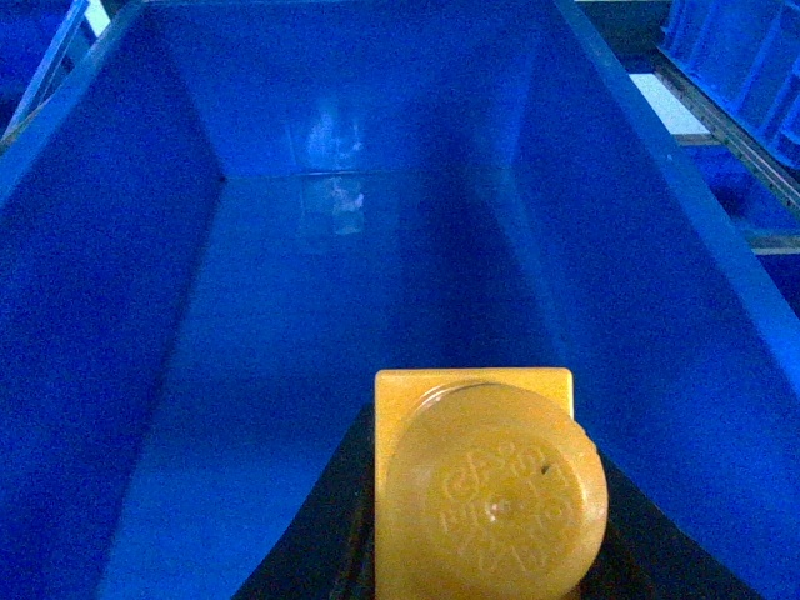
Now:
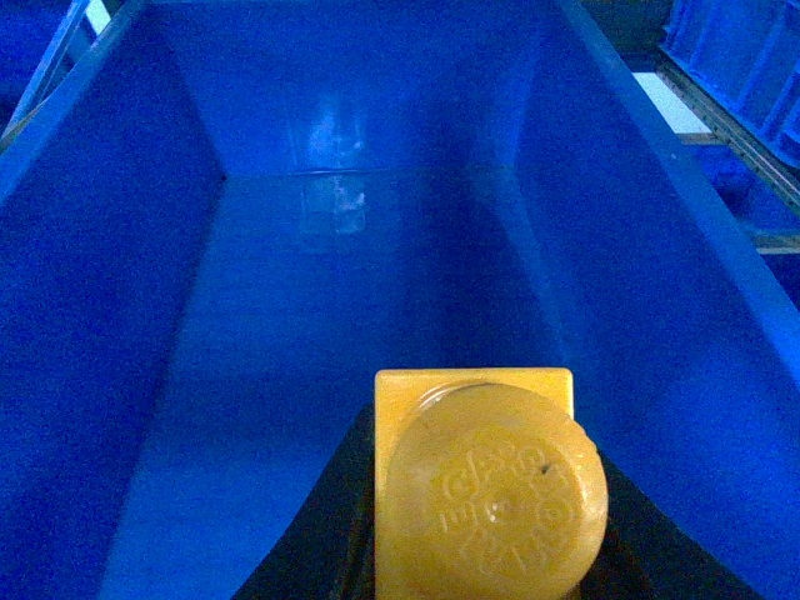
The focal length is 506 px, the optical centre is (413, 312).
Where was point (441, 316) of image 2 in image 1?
[440, 317]
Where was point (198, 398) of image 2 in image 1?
[197, 398]
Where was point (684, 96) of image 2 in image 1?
[682, 97]
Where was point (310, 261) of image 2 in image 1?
[309, 262]
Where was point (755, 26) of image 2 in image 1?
[752, 28]
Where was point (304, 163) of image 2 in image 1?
[303, 164]
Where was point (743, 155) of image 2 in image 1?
[741, 156]
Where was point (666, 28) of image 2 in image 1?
[665, 29]
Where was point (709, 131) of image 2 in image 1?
[707, 132]
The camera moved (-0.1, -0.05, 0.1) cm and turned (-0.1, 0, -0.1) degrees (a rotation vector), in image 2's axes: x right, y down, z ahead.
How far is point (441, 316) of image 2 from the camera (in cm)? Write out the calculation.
Match in image 1: (440, 317)
Lens distortion: small
Corrected for the turn = (440, 317) rotated by (0.1, 0, 0.1) degrees = (440, 316)
Disparity in x = 440 - 441 = -1 px, too small to triangulate
Depth ≈ 39.9 cm
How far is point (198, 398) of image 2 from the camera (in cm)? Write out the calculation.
Match in image 1: (197, 398)
Lens distortion: small
Corrected for the turn = (197, 398) rotated by (0.1, 0, 0.1) degrees = (197, 397)
Disparity in x = 197 - 198 = -1 px, too small to triangulate
Depth ≈ 35.4 cm
